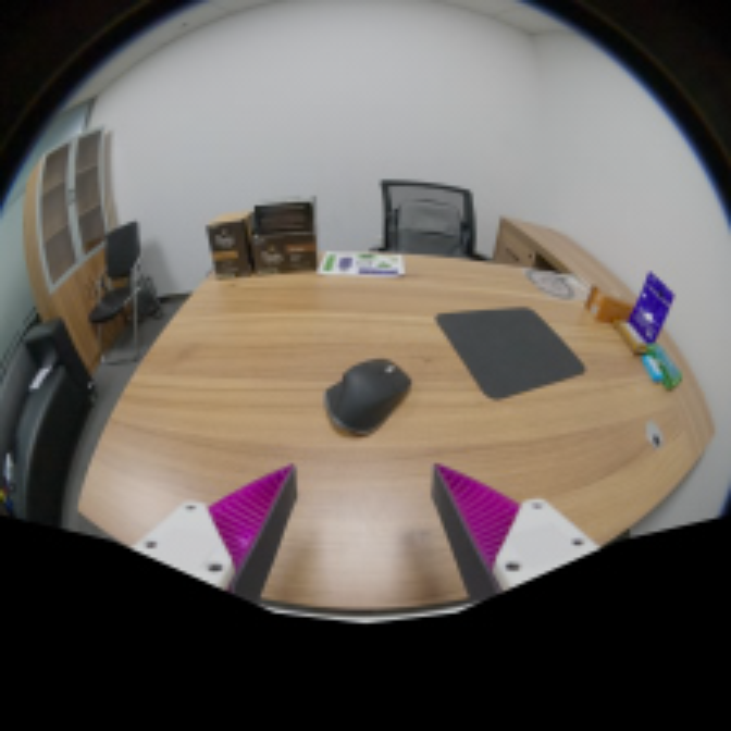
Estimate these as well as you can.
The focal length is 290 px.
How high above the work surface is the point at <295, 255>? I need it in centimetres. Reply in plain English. Its height is 4.4 centimeters.
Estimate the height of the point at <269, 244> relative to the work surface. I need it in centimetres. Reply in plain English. It's 7.7 centimeters up.
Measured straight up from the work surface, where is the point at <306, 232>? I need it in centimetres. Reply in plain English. It's 9.6 centimeters up.
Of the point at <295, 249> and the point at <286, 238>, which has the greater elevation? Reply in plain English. The point at <286, 238> is higher.
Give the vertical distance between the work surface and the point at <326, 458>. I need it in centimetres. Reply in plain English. It's 0.0 centimeters up.
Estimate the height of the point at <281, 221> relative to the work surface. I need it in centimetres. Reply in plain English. Its height is 12.6 centimeters.
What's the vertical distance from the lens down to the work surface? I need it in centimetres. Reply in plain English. The camera is at 28.4 centimeters.
